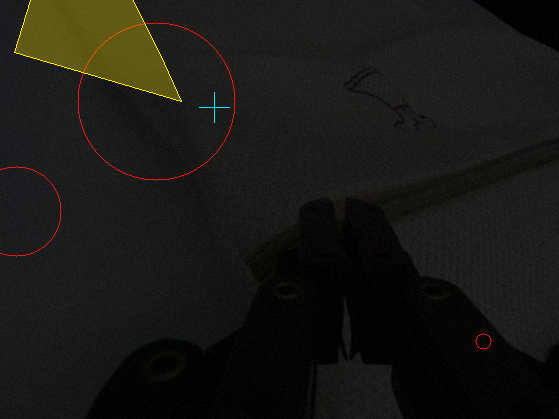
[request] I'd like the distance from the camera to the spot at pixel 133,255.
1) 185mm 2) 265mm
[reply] 1)
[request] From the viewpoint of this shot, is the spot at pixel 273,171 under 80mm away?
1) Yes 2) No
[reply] 2)
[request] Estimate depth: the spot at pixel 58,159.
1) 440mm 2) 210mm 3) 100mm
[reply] 2)
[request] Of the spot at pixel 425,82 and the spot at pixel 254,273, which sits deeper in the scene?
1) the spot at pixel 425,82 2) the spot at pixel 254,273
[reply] 1)
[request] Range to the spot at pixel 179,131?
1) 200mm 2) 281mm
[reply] 1)
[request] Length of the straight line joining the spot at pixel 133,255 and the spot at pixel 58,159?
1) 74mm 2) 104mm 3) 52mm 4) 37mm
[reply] 1)
